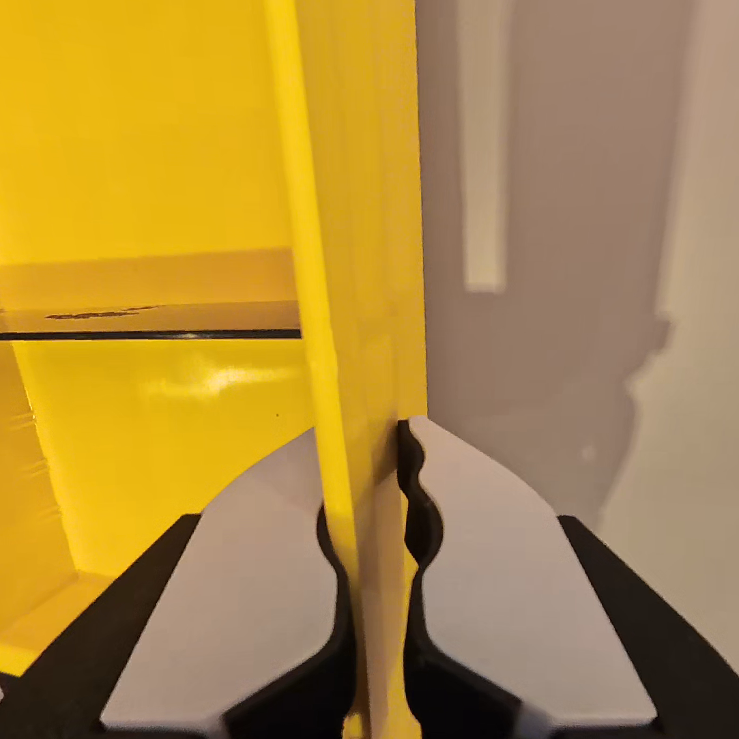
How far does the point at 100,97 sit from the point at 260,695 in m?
0.205

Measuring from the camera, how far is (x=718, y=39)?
0.162m

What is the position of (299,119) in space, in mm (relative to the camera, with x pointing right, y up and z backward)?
(-10, 35, -87)

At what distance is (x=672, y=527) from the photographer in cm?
19.5

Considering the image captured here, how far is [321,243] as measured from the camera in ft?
0.295

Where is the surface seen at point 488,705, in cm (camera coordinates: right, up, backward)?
(1.4, -4.1, -6.0)

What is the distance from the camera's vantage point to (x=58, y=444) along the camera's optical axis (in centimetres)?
23.8

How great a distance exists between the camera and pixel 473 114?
186 mm

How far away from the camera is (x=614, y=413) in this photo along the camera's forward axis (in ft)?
0.632

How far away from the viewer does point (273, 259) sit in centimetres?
19.2

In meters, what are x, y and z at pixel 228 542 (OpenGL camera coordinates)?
(-0.023, -0.029, -0.087)

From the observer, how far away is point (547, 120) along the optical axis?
179mm

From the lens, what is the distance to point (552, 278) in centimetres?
18.9
